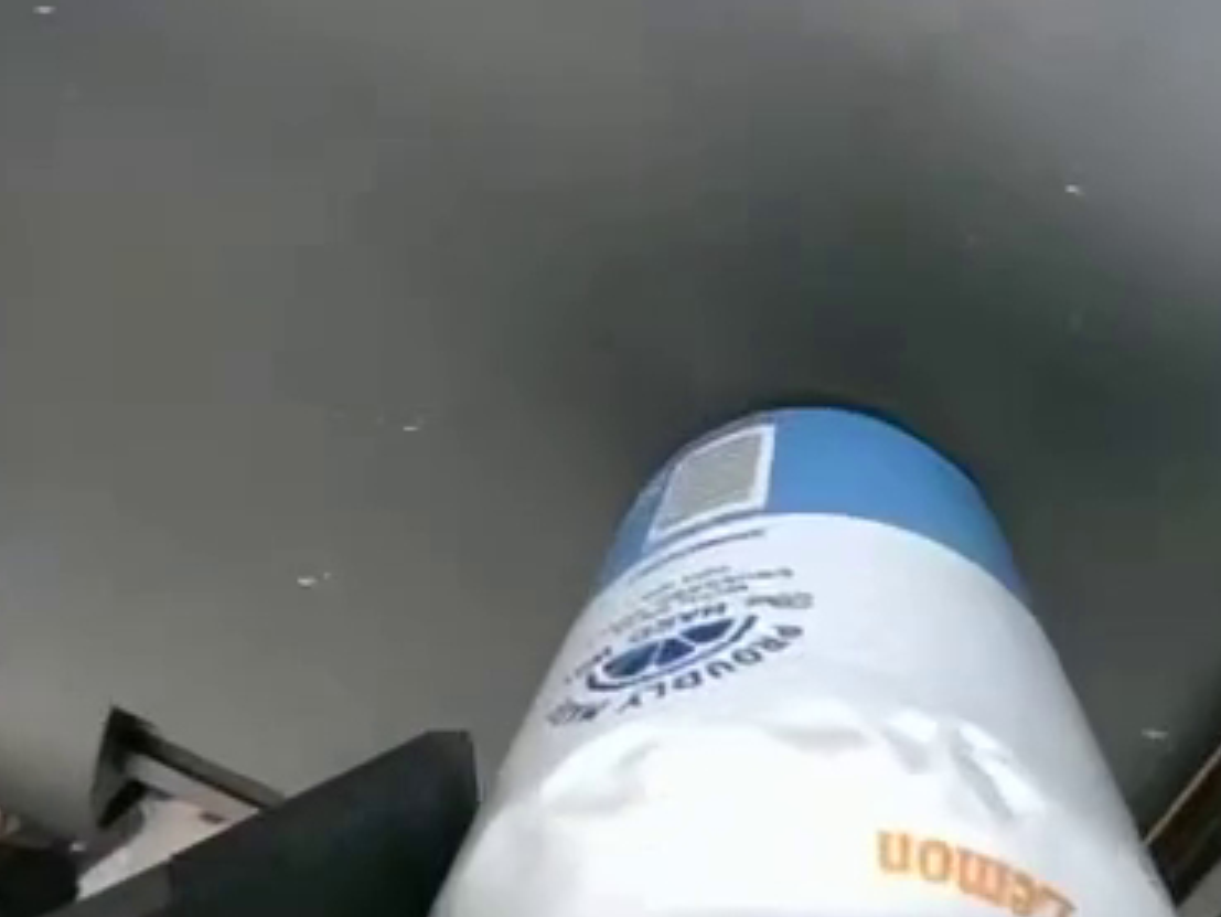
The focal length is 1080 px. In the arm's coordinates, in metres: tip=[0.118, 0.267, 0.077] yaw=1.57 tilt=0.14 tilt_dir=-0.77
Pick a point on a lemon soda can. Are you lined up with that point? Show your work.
Lemon soda can: pixel (799, 845)
Going straight down, the gripper lands at: (854, 763)
Gap right in the image ≈ -0.004 m
Gap up in the image ≈ 0.016 m, ignoring height (the point only appears below the landing spot because of the viewpoint)
Image right, in the arm's axes = (cos(yaw), sin(yaw)) = (cos(1.57), sin(1.57)) = (0.001, 1.000)
Image up, in the arm's axes = (-sin(yaw), cos(yaw)) = (-1.000, 0.001)
Move = gap right × image right + gap up × image up = -0.004 × (0.001, 1.000) + 0.016 × (-1.000, 0.001) = (-0.016, -0.004) m
Goal = tip + move = (0.118, 0.267) + (-0.016, -0.004) = (0.102, 0.263) m
Length of the move = √((-0.016)² + (-0.004)²) = 0.016 m
Lined up (within 0.02 m)? 0.016 < 0.02, so yes
